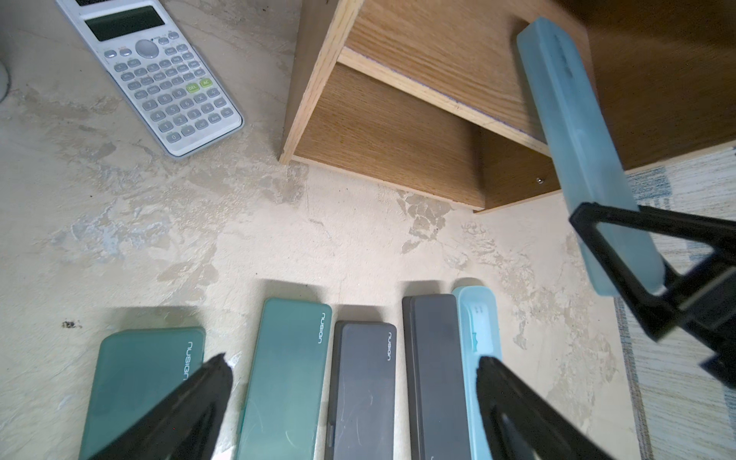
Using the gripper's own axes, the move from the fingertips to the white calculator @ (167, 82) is 18 cm to the left, 9 cm up and 22 cm forward.
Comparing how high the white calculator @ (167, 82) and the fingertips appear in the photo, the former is higher.
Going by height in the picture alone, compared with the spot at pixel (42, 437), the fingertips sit higher.
